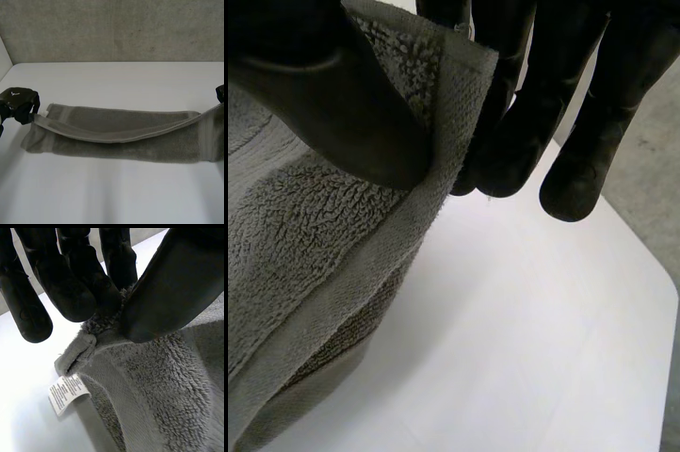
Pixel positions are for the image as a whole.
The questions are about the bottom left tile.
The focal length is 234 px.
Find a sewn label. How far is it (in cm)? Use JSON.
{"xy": [66, 393], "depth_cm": 26.6}
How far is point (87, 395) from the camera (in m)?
0.256
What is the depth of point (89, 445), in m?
0.207
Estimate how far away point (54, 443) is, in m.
0.222
